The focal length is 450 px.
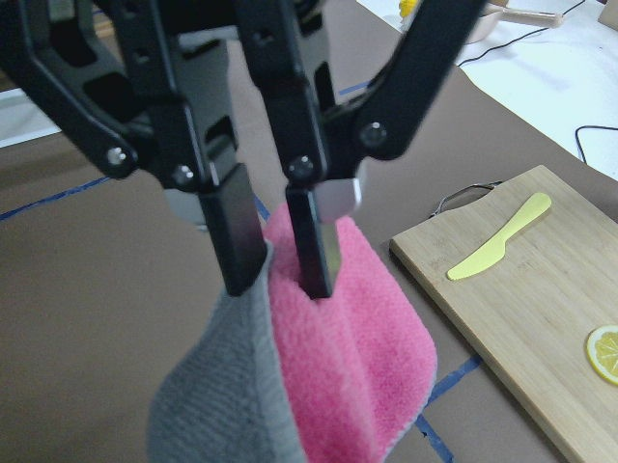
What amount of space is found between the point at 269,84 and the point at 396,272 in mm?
384

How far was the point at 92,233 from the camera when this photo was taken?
48.1 centimetres

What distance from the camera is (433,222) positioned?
492mm

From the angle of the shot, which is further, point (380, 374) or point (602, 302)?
point (602, 302)

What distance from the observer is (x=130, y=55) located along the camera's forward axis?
0.345 feet

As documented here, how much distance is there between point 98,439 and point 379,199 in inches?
14.50

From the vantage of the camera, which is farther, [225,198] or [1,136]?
[1,136]

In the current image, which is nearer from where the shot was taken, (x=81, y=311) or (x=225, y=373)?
(x=225, y=373)

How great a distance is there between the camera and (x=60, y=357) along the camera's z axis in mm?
396

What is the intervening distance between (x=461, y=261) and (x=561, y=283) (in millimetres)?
101

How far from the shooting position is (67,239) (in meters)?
0.475

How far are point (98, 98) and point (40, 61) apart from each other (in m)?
0.016

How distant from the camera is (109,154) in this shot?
0.123 m

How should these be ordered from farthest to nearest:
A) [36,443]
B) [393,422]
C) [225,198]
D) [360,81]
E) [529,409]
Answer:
1. [360,81]
2. [529,409]
3. [36,443]
4. [393,422]
5. [225,198]

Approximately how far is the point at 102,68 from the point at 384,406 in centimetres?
14.2

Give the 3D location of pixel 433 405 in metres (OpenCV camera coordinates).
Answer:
(0.106, 0.152, 0.385)

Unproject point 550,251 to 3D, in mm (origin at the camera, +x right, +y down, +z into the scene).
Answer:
(255, 23, 474)

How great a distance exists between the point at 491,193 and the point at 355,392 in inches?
17.31

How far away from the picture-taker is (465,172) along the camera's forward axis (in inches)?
22.26

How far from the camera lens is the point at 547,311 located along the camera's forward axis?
1.409 ft

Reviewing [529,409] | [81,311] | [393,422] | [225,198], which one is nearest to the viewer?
[225,198]

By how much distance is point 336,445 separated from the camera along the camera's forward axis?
135mm

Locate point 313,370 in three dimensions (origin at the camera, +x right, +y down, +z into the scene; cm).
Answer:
(0.1, 4.3, 13.5)
